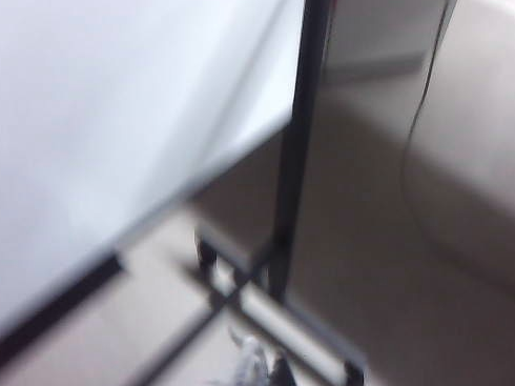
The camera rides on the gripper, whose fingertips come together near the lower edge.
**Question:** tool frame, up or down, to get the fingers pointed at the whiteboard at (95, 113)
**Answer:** down

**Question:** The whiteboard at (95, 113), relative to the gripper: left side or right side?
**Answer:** left

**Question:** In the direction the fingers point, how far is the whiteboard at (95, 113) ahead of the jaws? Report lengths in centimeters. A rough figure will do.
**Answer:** roughly 31cm

